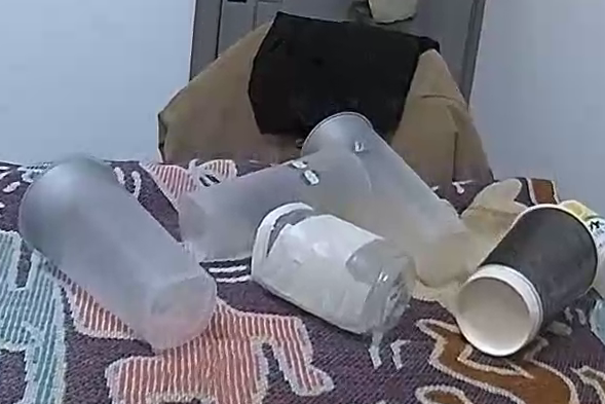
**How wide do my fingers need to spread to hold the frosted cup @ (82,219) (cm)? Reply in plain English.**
A gripper closing on the frosted cup @ (82,219) needs an opening of about 6.7 centimetres.

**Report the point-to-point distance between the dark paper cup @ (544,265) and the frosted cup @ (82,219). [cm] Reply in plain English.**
In the real scene, the dark paper cup @ (544,265) and the frosted cup @ (82,219) are separated by 33.3 centimetres, point to point.

